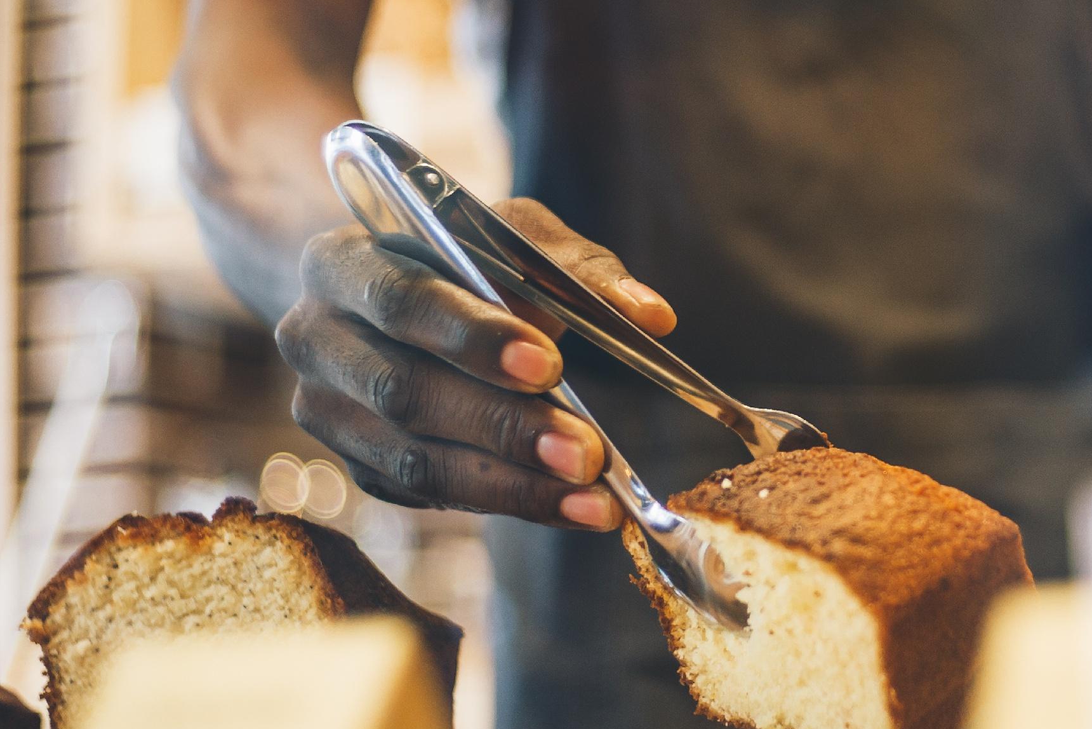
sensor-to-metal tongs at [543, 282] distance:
54.1 centimetres
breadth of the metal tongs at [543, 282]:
3.3 centimetres
